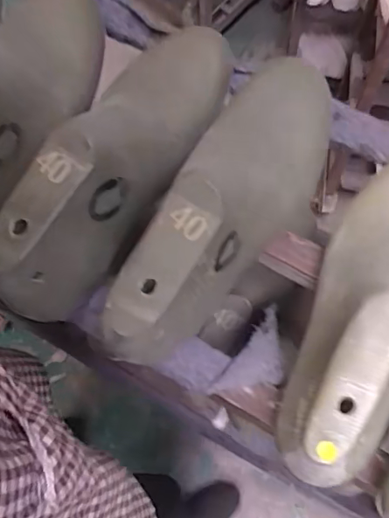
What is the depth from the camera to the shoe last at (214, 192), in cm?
35.2
